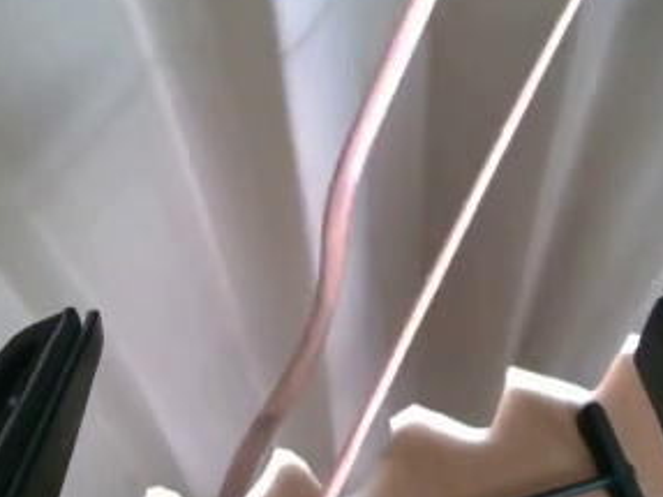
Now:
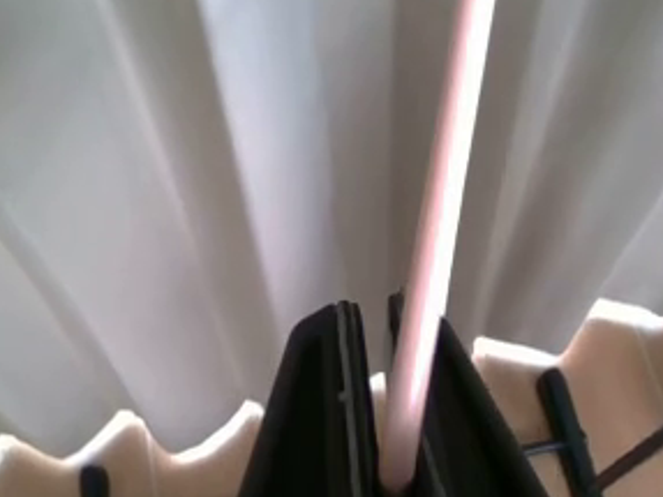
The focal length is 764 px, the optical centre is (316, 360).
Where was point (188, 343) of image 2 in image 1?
[225, 403]
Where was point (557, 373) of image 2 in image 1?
[597, 407]
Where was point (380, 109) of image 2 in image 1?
[418, 149]
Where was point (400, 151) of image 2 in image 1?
[438, 190]
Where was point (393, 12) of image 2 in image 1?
[432, 49]
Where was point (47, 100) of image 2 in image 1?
[91, 160]
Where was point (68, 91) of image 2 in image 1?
[112, 149]
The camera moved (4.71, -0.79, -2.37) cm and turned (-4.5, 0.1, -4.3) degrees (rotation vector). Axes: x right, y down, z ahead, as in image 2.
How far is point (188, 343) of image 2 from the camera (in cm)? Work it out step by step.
In image 1: (225, 403)
Lens distortion: small
Corrected for the turn = (225, 403) rotated by (4.5, -0.1, 4.3) degrees = (223, 336)
Shift in x = 223 - 188 = 35 px
Pixels from centre = 223 - 316 = -93 px
Depth = (focal length · move right - pixels from centre · move ahead) / shift = (764 · 4.71 - (-93) · (-2.37)) / 35 = (3598.44 - 220.41) / 35 = 3378.03 / 35 = 96.5 cm
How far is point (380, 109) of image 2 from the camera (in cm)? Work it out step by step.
In image 1: (418, 149)
Lens distortion: small
Corrected for the turn = (418, 149) rotated by (4.5, -0.1, 4.3) degrees = (437, 91)
Shift in x = 437 - 380 = 57 px
Pixels from centre = 437 - 316 = 121 px
Depth = (focal length · move right - pixels from centre · move ahead) / shift = (764 · 4.71 - 121 · (-2.37)) / 57 = (3598.44 - (-286.77)) / 57 = 3885.21 / 57 = 68.2 cm
